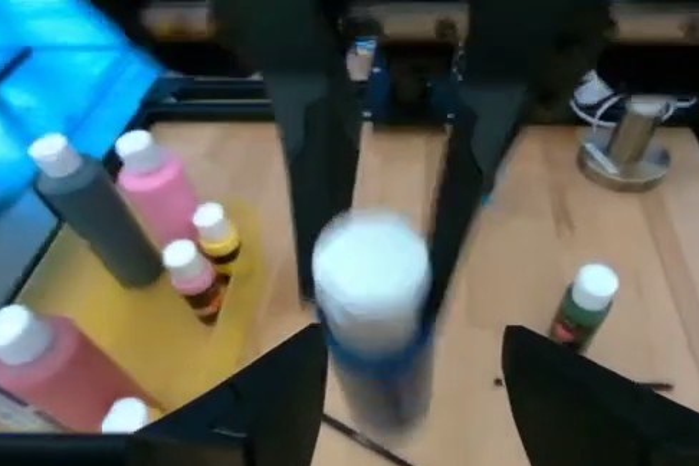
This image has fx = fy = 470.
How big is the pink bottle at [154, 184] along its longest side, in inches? A ruler laid along the pink bottle at [154, 184] would read about 3.8 in.
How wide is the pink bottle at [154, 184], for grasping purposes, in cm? Edge to edge, the pink bottle at [154, 184] spans 4.8 cm.
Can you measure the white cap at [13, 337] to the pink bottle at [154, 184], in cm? A straight line from the white cap at [13, 337] to the pink bottle at [154, 184] would be 15.4 cm long.
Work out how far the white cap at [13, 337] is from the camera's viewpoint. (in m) Along the camera's viewing axis, the white cap at [13, 337] is 0.250 m out.
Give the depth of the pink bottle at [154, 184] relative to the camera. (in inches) The pink bottle at [154, 184] sits 14.3 in from the camera.
